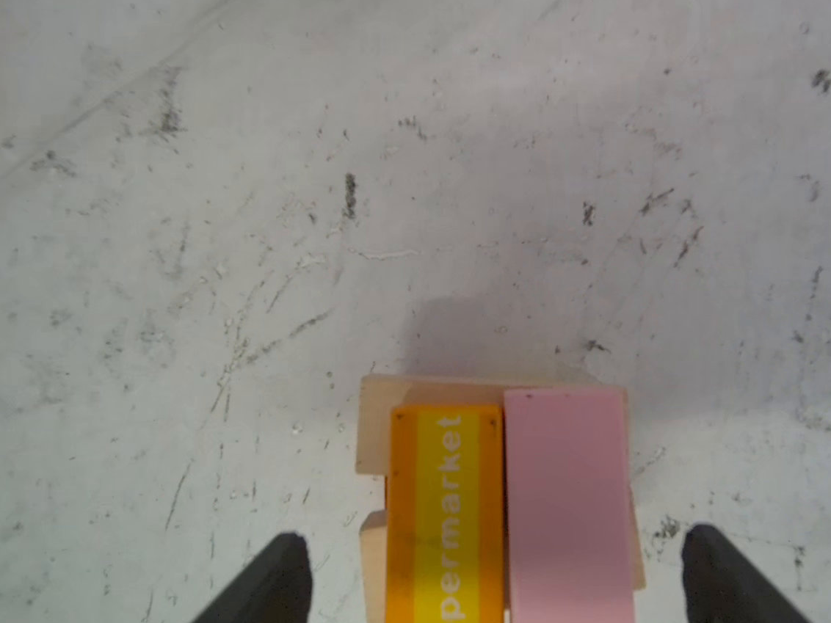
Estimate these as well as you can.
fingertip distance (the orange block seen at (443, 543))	32 mm.
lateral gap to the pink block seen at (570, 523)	Right by 21 mm.
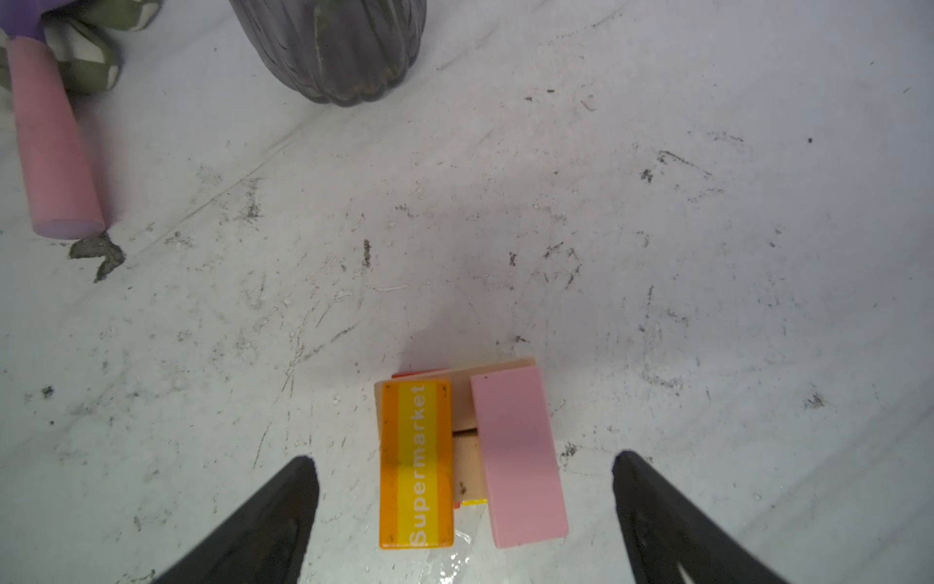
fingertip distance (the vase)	195 mm.
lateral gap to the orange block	Left by 16 mm.
